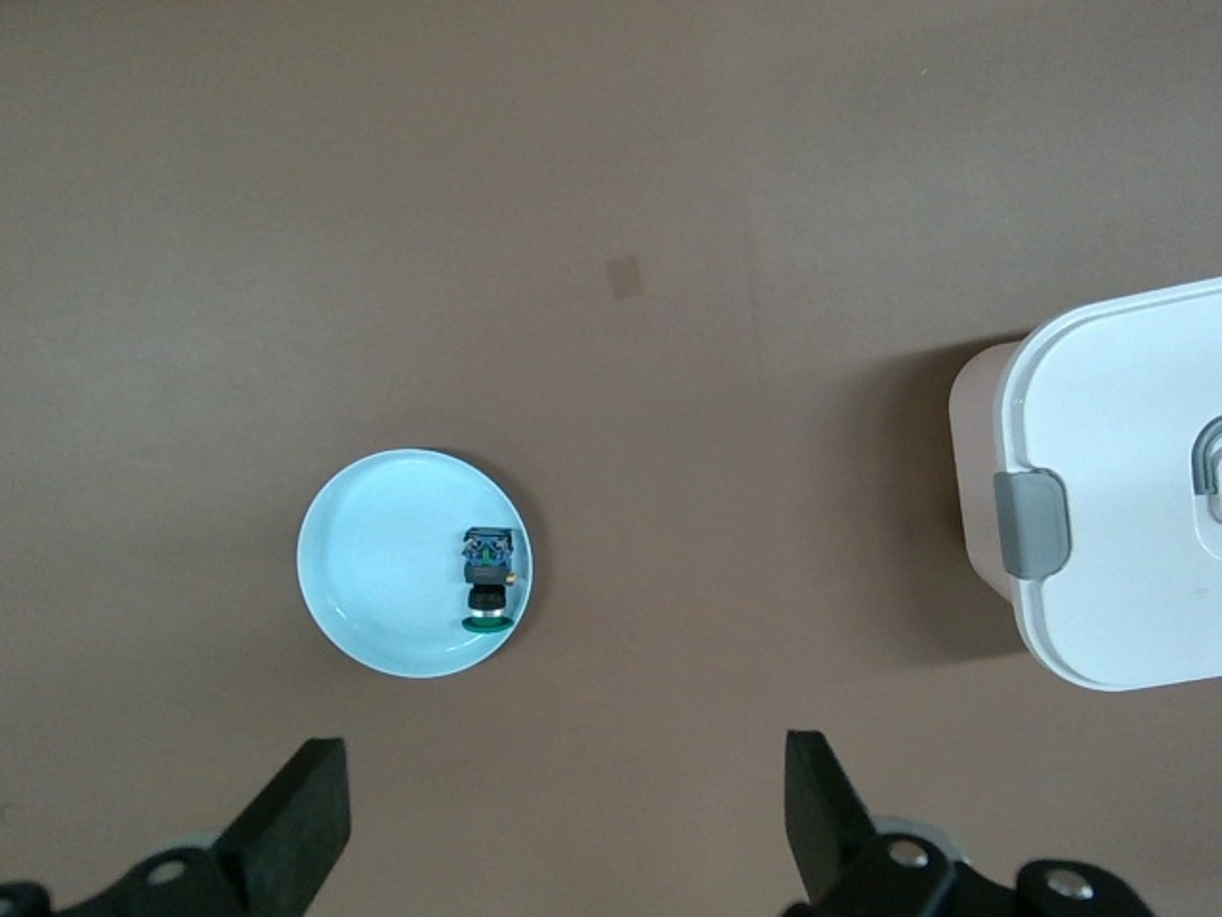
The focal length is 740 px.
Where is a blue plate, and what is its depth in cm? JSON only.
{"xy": [379, 545], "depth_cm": 58.8}
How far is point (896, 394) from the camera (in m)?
0.568
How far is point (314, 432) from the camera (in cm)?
57.8
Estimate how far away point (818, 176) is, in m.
0.545
